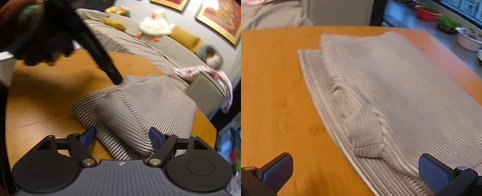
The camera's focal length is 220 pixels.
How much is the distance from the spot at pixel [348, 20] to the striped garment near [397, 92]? 56.5 cm.
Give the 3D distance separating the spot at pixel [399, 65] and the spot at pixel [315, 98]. 12.1 cm.
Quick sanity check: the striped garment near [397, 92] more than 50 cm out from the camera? No.
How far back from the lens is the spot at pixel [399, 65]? 29.1 cm.
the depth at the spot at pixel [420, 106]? 23.8 cm.
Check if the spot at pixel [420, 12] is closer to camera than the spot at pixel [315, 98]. No.
